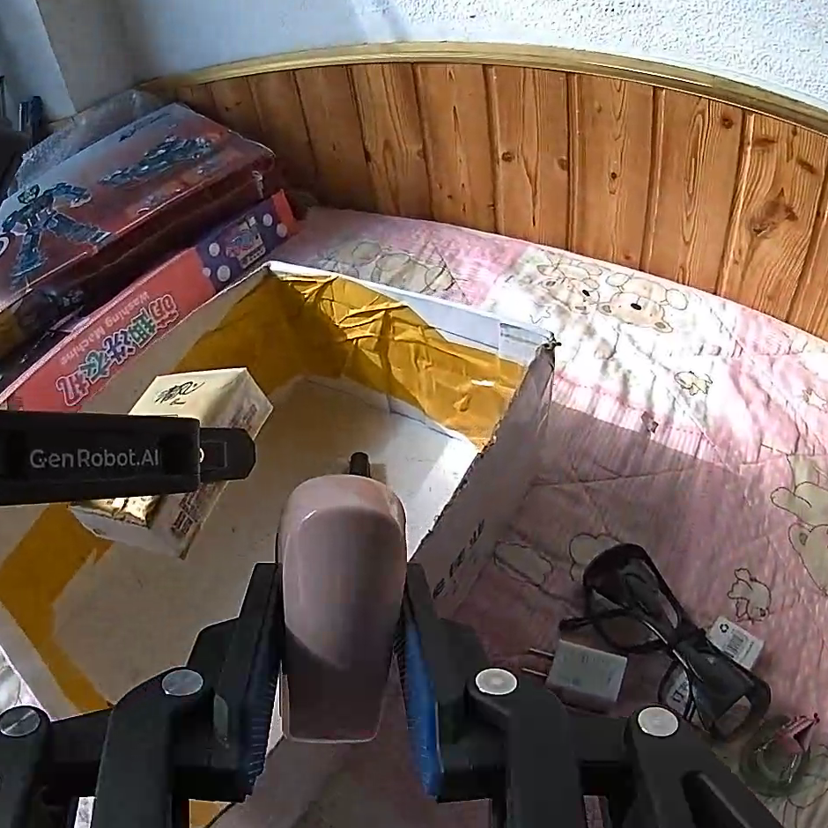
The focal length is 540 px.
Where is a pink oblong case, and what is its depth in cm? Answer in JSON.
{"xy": [341, 609], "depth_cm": 9.8}
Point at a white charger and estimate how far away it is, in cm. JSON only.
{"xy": [587, 671], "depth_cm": 24.7}
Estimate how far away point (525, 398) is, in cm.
26.4
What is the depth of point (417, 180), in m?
0.62
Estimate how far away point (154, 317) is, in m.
0.56
